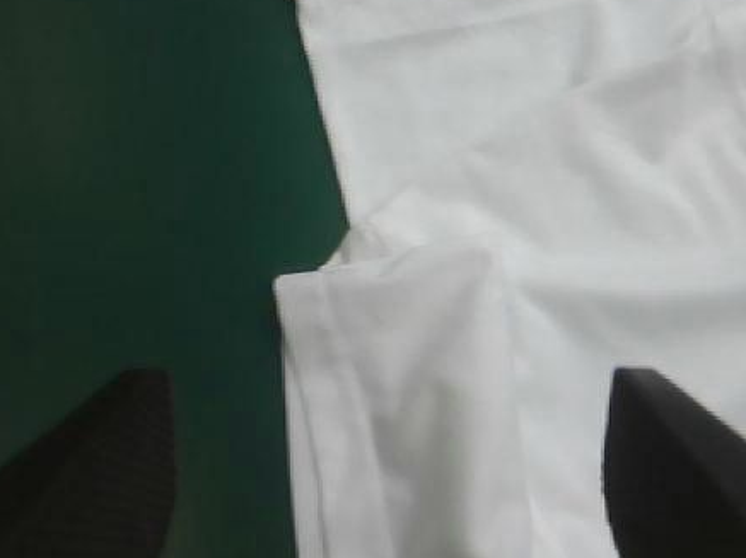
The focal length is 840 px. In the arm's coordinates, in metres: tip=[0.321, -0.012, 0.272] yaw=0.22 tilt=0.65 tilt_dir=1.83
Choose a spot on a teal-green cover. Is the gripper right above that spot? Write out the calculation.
Teal-green cover: at (53, 94)
Where the gripper would land: (413, 444)
Error right in the picture ~ -0.145 m
Error up in the picture ~ 0.145 m
Picture right, in the arm's axes = (cos(yaw), sin(yaw)) = (cos(0.22), sin(0.22)) = (0.976, 0.218)
Picture up, in the arm's axes = (-sin(yaw), cos(yaw)) = (-0.218, 0.976)
Move = error right * picture right + error up * picture up = -0.145 * (0.976, 0.218) + 0.145 * (-0.218, 0.976) = (-0.173, 0.110) m
Target = tip + move = (0.321, -0.012) + (-0.173, 0.110) = (0.148, 0.098) m
Length of the move = sqrt((-0.173)**2 + 0.110**2) = 0.205 m
Lined up (within 0.02 m)? 0.205 >= 0.02, so no
